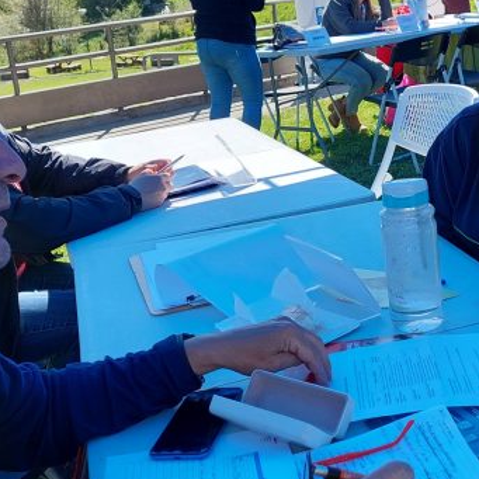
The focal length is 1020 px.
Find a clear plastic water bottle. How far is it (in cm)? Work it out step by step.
Location: (410, 256)
Opposite edges: (403, 179), (419, 332)
Apparent size = sqrt((419 - 403)^2 + (332 - 179)^2) = 154 px
Real size: about 19.9 cm
Distance = focal length * real size / apparent size = 1020 * 19.9 / 154 = 131.8 cm
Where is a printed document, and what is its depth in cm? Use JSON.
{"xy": [450, 372], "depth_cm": 114.1}
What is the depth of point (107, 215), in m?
1.85
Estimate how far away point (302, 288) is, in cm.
138.0
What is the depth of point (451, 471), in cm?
94.6
